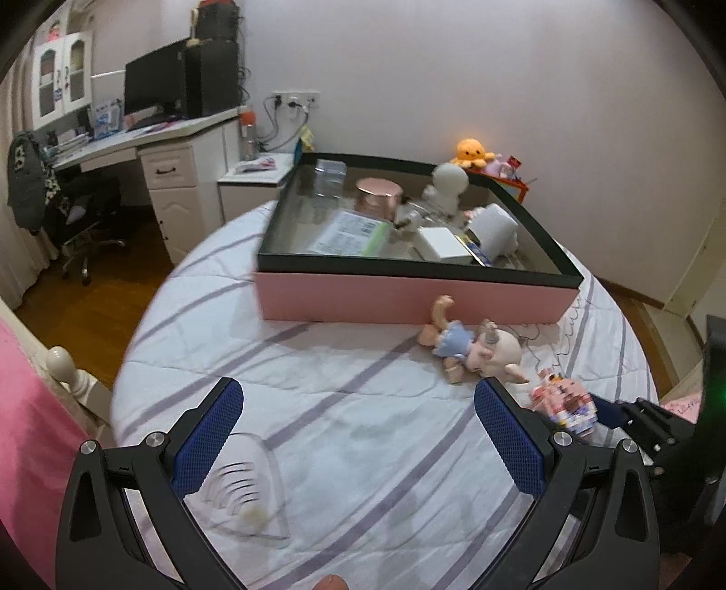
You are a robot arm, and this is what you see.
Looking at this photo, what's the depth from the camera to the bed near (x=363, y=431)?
~14.9 centimetres

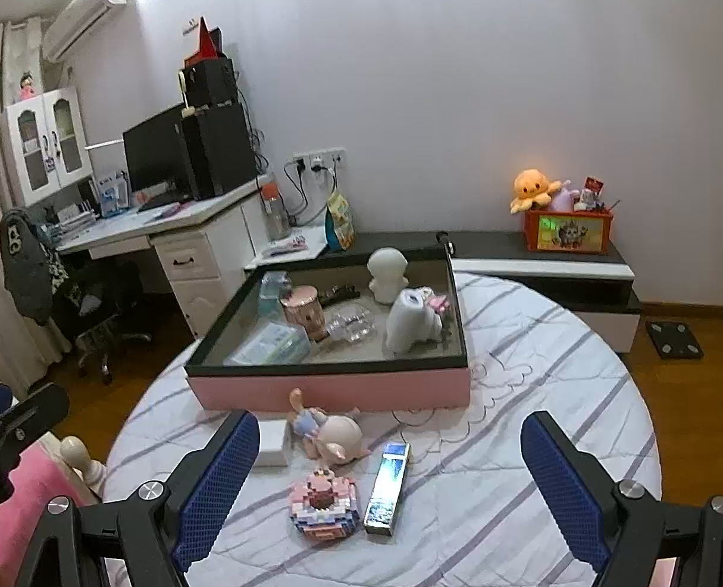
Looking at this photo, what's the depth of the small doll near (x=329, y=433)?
~27.5 centimetres

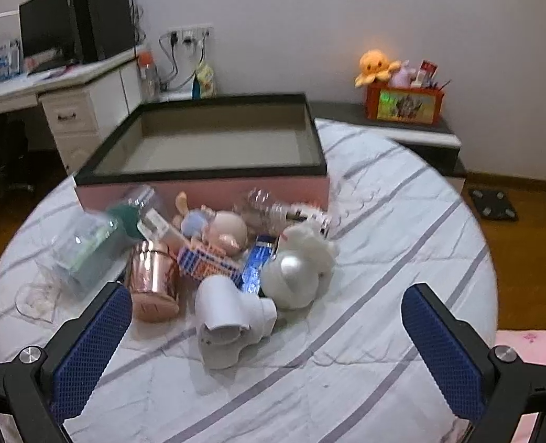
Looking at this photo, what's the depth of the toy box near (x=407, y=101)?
~119.5 centimetres

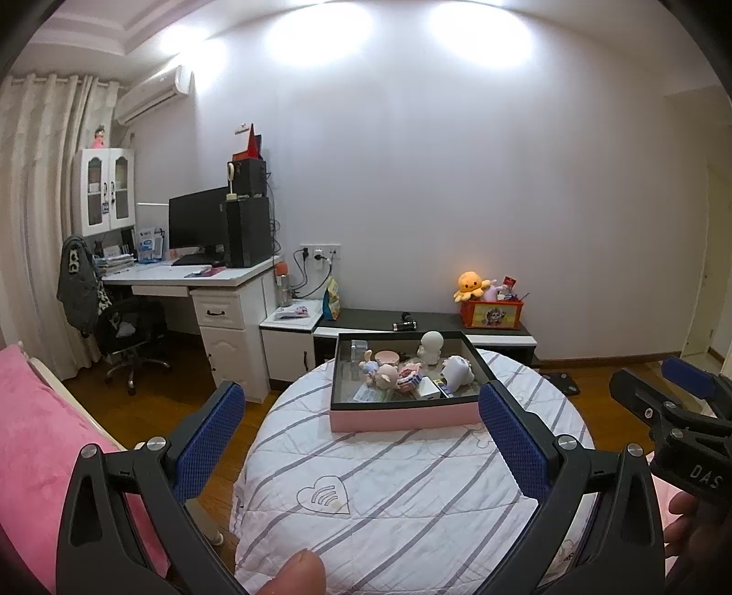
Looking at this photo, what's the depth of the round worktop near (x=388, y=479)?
~31.2 centimetres

